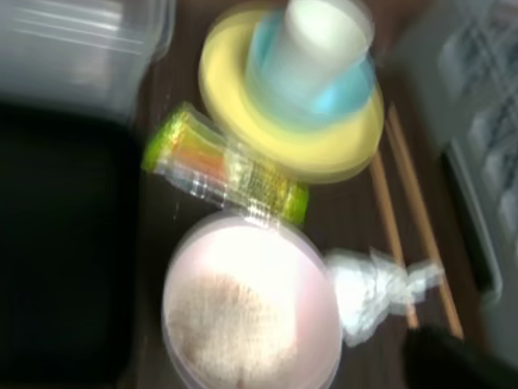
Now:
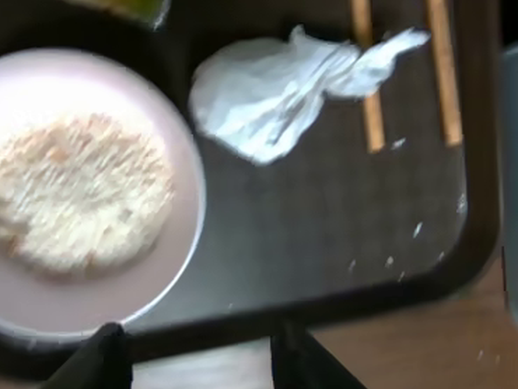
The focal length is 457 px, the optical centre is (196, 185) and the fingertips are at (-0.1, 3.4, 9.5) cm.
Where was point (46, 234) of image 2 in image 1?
[216, 348]
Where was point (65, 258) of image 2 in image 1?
[223, 368]
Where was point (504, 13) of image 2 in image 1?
[474, 276]
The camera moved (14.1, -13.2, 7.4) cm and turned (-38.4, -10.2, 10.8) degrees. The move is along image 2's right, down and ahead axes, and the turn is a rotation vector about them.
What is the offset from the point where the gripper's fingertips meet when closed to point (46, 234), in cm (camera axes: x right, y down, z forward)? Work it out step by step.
In image 1: (216, 348)
Lens distortion: small
Without the rotation = (216, 348) rotated by (38.4, 10.2, -10.8) degrees = (303, 15)
Disparity in x = 303 − 46 = 257 px
Pixels from centre = 303 − 196 = 107 px
Depth = (focal length × move right − pixels from centre × move ahead) ÷ disparity = (457 × 14.1 − 107 × 7.4) ÷ 257 = (6443.7 − 791.8) ÷ 257 = 5651.9 ÷ 257 = 22.0 cm
Right of the camera = (x − centre x) × depth ÷ focal length = (46 − 196) × 22.0 ÷ 457 = -7.2 cm
Down from the camera = (y − centre y) × depth ÷ focal length = (234 − 185) × 22.0 ÷ 457 = 2.4 cm
Offset = (right, down, depth) − fingertips = (-7.2, 2.4, 22.0) − (-0.1, 3.4, 9.5) = (-7.1, -1.0, 12.5) cm
Between the fingers? no
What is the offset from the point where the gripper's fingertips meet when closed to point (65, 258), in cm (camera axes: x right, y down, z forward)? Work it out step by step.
In image 1: (223, 368)
Lens distortion: small
Without the rotation = (223, 368) rotated by (38.4, 10.2, -10.8) degrees = (312, 34)
Disparity in x = 312 − 65 = 247 px
Pixels from centre = 312 − 196 = 116 px
Depth = (focal length × move right − pixels from centre × move ahead) ÷ disparity = (457 × 14.1 − 116 × 7.4) ÷ 247 = (6443.7 − 858.4) ÷ 247 = 5585.3 ÷ 247 = 22.6 cm
Right of the camera = (x − centre x) × depth ÷ focal length = (65 − 196) × 22.6 ÷ 457 = -6.5 cm
Down from the camera = (y − centre y) × depth ÷ focal length = (258 − 185) × 22.6 ÷ 457 = 3.6 cm
Offset = (right, down, depth) − fingertips = (-6.5, 3.6, 22.6) − (-0.1, 3.4, 9.5) = (-6.4, 0.2, 13.1) cm
Between the fingers? no
